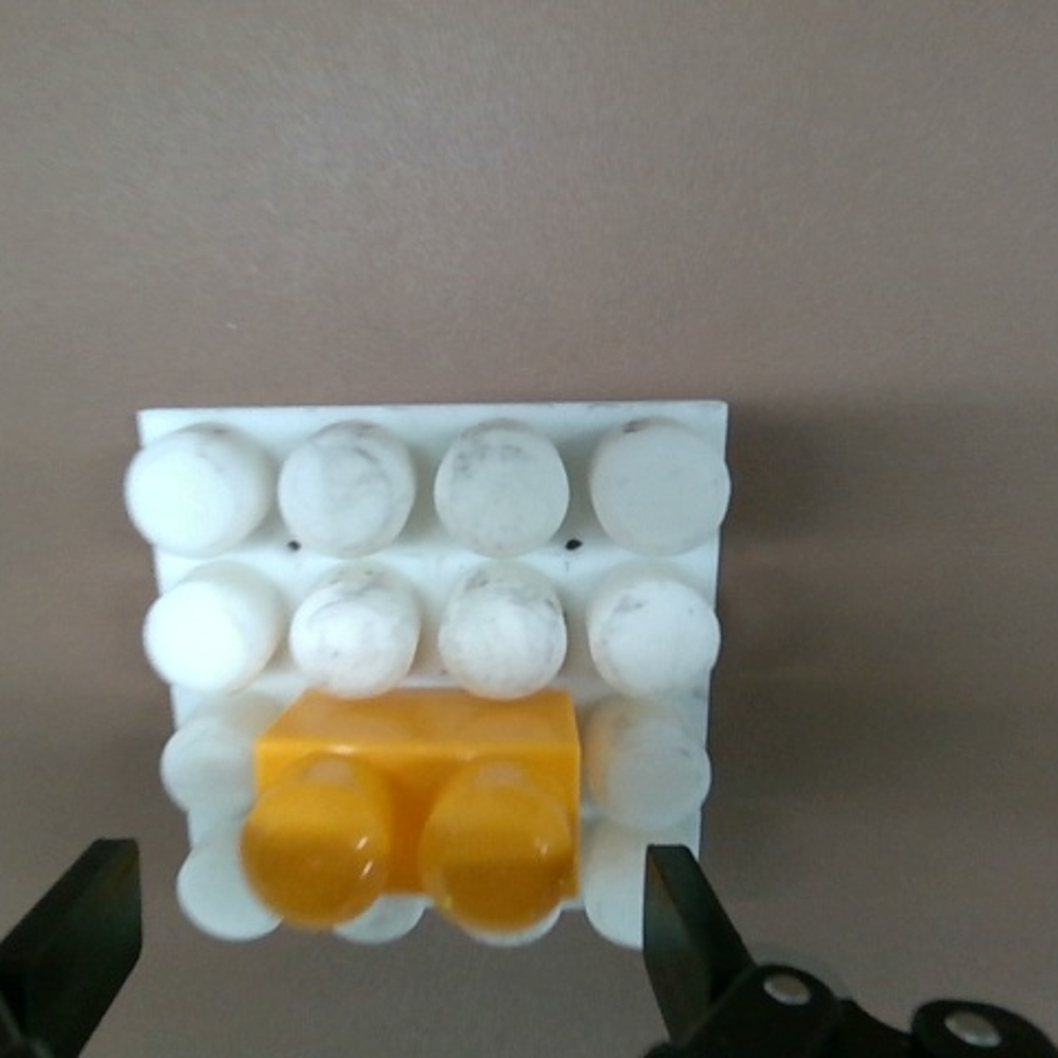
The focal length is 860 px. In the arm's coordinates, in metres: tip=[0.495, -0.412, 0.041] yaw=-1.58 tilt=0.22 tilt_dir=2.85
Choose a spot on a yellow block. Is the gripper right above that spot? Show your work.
Yellow block: pixel (439, 794)
Going straight down, the gripper lands at: (396, 861)
Gap right in the picture ≈ 0.009 m
Gap up in the picture ≈ 0.016 m
Picture right, in the arm's axes = (cos(yaw), sin(yaw)) = (cos(-1.58), sin(-1.58)) = (-0.009, -1.000)
Picture up, in the arm's axes = (-sin(yaw), cos(yaw)) = (1.000, -0.009)
Move = gap right * picture right + gap up * picture up = 0.009 * (-0.009, -1.000) + 0.016 * (1.000, -0.009) = (0.016, -0.009) m
New position = tip + move = (0.495, -0.412) + (0.016, -0.009) = (0.511, -0.421) m
Length of the move = sqrt(0.016^2 + (-0.009)^2) = 0.018 m
Lined up (within 0.02 m)? 0.018 < 0.02, so yes
